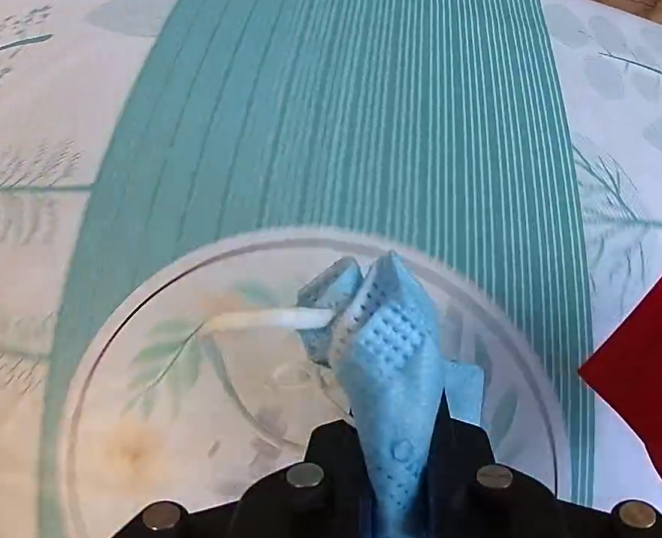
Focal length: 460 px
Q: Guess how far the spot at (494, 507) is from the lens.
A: 6.7 cm from the camera.
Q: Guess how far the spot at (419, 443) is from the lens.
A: 8.0 cm from the camera.
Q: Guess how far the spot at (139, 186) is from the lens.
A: 20.0 cm from the camera.
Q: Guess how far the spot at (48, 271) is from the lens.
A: 18.6 cm from the camera.
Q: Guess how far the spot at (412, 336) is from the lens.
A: 8.4 cm from the camera.
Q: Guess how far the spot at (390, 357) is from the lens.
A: 8.2 cm from the camera.
